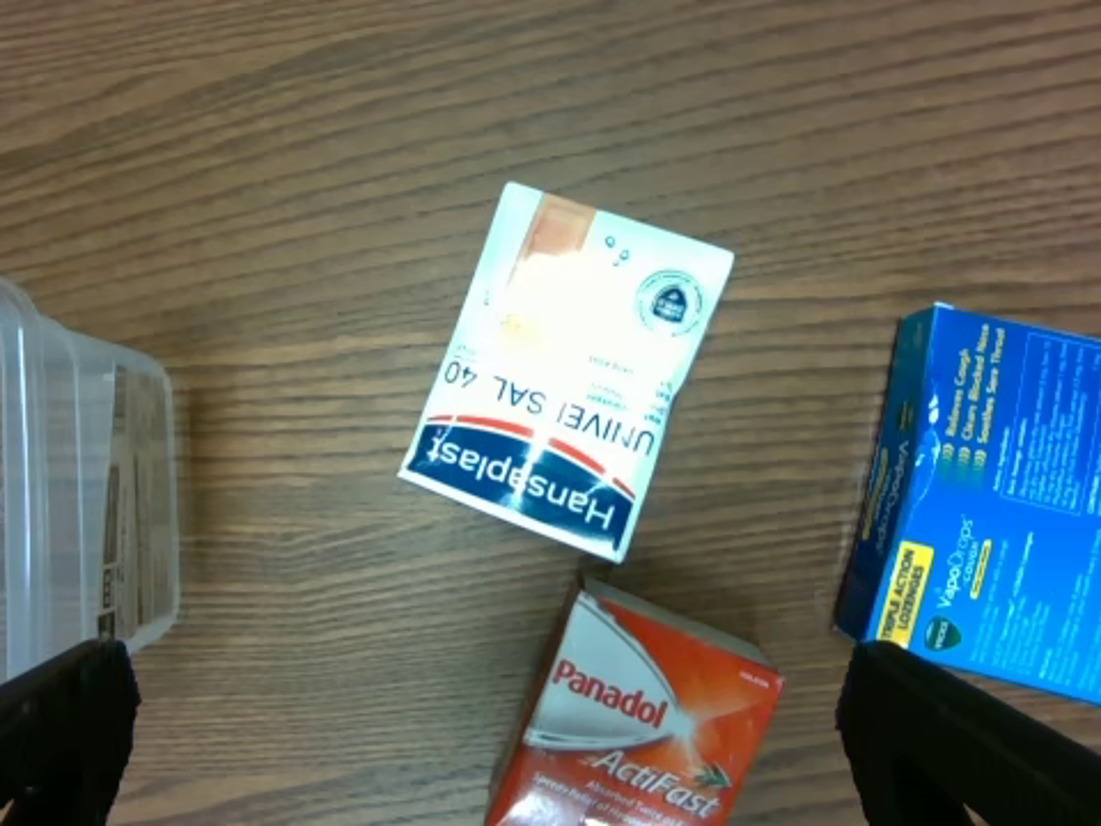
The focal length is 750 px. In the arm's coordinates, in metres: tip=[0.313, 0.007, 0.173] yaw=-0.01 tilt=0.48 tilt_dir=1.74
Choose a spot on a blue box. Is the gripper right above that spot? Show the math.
Blue box: pixel (1037, 416)
Where the gripper would land: (524, 526)
Offset right in the picture ≈ 0.163 m
Offset up in the picture ≈ 0.040 m
Picture right, in the arm's axes = (cos(yaw), sin(yaw)) = (cos(-0.01), sin(-0.01)) = (1.000, -0.010)
Picture up, in the arm's axes = (-sin(yaw), cos(yaw)) = (0.010, 1.000)
Move = offset right × picture right + offset up × picture up = 0.163 × (1.000, -0.010) + 0.040 × (0.010, 1.000) = (0.163, 0.038) m
Target = tip + move = (0.313, 0.007) + (0.163, 0.038) = (0.476, 0.045) m
Length of the move = √(0.163² + 0.038²) = 0.167 m
Lined up (within 0.02 m)? 0.167 ≥ 0.02, so no
